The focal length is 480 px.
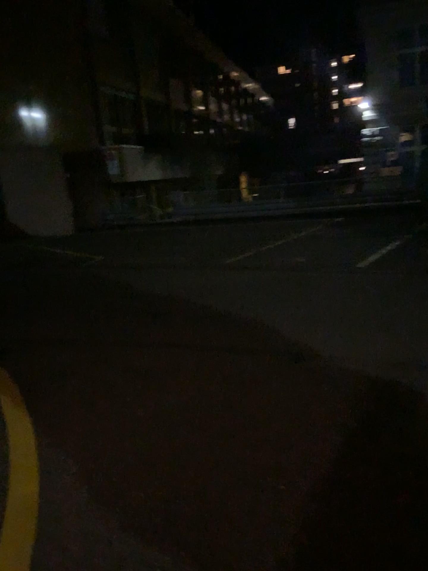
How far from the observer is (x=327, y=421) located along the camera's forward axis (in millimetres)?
2953

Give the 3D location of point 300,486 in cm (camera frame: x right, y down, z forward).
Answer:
(43, 102, 234)

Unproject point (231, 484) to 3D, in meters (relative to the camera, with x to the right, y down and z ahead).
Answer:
(0.09, 1.03, 2.39)

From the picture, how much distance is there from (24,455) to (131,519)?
95 cm

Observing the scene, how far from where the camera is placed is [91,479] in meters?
2.50

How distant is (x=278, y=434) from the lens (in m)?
2.83

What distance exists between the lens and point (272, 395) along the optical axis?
338cm

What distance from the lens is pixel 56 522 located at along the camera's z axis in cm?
219

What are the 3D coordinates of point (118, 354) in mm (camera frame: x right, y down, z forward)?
(-898, 713, 4500)

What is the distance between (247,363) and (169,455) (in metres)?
1.45

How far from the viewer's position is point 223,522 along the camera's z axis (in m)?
2.13

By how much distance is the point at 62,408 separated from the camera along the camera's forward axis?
3383 mm

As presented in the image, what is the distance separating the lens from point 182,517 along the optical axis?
7.13ft

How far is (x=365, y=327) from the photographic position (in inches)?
183

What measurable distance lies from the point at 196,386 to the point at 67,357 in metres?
1.58
